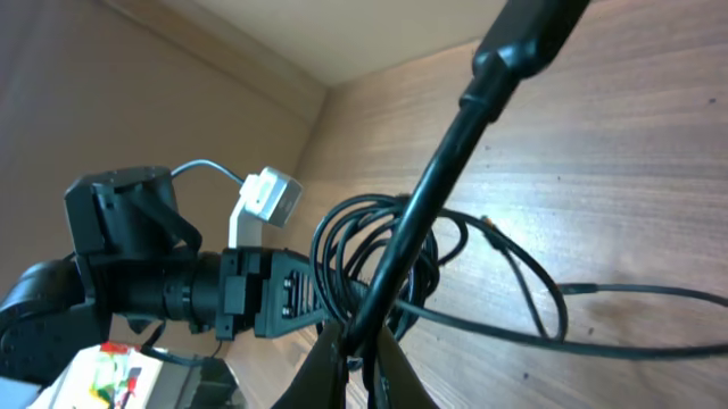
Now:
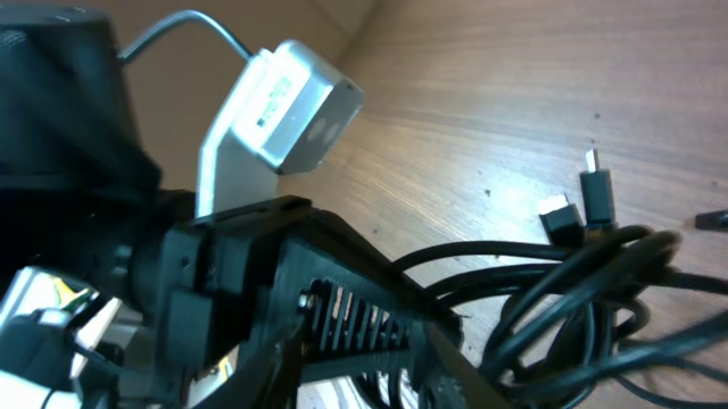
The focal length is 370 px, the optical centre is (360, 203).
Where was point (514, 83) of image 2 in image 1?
[433, 136]
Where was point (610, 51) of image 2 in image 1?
hidden
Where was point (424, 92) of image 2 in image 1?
[373, 155]
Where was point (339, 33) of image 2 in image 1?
[301, 122]
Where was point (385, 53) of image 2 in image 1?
[339, 131]
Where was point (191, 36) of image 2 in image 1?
[182, 151]
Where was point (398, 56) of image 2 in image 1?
[350, 131]
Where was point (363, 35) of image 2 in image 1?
[321, 120]
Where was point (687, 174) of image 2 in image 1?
[545, 175]
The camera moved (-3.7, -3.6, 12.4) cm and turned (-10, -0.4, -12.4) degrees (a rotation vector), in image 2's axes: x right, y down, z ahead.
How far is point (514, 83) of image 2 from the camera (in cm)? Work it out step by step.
In image 1: (433, 136)
Lens distortion: small
With the camera's turn undone = (433, 136) rotated by (10, 0.4, 12.4) degrees = (459, 86)
Shift in x = 459 − 514 = -55 px
Pixels from centre = 459 − 360 = 99 px
Depth = (focal length × move right − pixels from centre × move ahead) ÷ shift = (370 × (-3.7) − 99 × 12.4) ÷ (-55) = (-1369 − 1227.6) ÷ (-55) = -2596.6 ÷ (-55) = 47.2 cm
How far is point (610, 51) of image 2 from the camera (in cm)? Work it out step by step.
In image 1: hidden, so can't triangulate
Depth ≈ 39.0 cm
